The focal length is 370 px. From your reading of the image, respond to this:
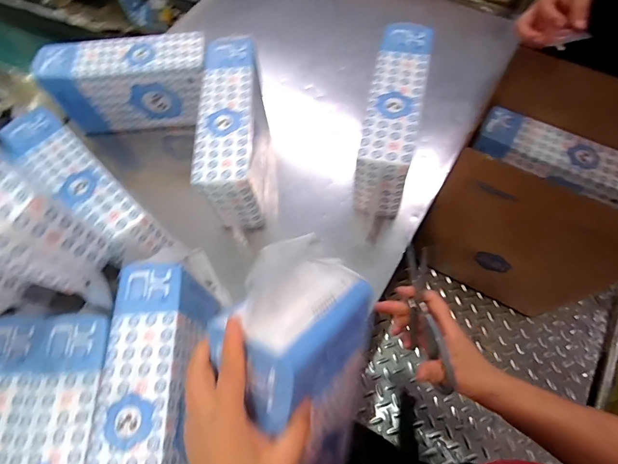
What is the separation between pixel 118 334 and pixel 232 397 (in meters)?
0.28

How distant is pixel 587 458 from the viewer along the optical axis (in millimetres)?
354

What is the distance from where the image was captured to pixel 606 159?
72.6cm

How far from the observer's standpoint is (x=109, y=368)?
1.495 ft

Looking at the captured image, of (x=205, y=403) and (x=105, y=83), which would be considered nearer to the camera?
(x=205, y=403)

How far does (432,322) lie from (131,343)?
0.37 metres

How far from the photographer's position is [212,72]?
66.3 cm

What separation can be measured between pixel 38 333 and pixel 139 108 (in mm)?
477

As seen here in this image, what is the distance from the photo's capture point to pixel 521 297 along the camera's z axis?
34.66 inches

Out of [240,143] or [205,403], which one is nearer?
[205,403]

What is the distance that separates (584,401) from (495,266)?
38.4 centimetres

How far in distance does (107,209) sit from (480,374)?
1.793 feet

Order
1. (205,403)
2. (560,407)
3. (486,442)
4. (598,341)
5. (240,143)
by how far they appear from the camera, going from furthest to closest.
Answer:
(598,341) > (486,442) > (240,143) > (560,407) > (205,403)

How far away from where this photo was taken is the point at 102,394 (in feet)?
1.46

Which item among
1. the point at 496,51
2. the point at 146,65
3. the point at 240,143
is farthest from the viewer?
the point at 496,51

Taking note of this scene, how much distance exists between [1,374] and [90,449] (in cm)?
16.5

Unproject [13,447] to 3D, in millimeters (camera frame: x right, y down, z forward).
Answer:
(-342, 249, 425)

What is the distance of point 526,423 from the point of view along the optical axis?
38.3 cm

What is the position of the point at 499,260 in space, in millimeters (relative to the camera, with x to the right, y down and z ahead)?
(401, 59, 774)

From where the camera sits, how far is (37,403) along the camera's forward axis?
1.452 feet

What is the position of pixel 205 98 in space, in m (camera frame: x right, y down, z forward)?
(-0.182, -0.234, 0.645)

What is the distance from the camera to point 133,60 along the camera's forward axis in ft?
2.27
